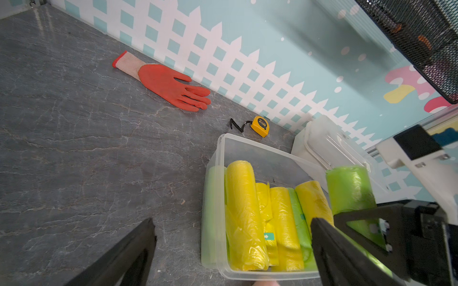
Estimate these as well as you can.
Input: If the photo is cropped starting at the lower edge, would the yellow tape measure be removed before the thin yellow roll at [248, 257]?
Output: No.
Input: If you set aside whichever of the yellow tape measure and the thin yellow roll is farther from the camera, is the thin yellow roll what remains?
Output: Yes.
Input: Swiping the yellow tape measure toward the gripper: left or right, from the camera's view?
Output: Left.
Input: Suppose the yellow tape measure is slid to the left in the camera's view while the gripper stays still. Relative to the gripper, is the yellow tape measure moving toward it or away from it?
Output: Toward it.
